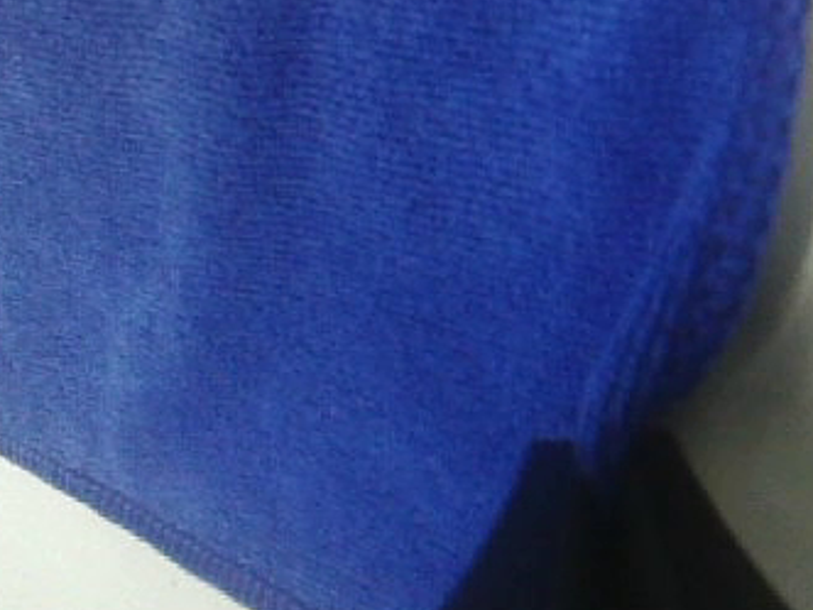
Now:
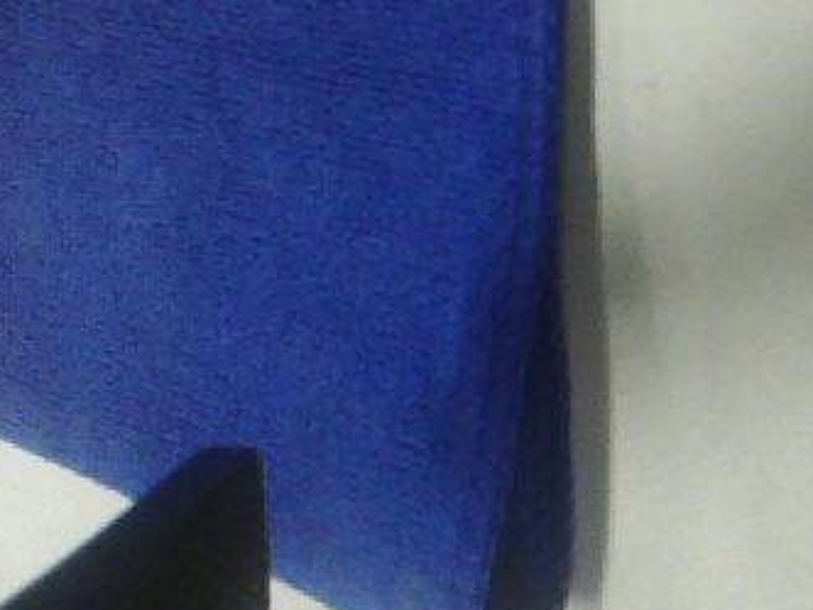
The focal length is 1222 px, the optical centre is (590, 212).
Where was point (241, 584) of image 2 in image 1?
on the gripper
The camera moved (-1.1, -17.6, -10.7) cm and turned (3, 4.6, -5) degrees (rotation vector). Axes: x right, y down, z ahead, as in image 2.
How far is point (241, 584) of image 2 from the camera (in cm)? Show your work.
Match in image 1: it moves with the camera, so can't triangulate
Depth ≈ 10.9 cm
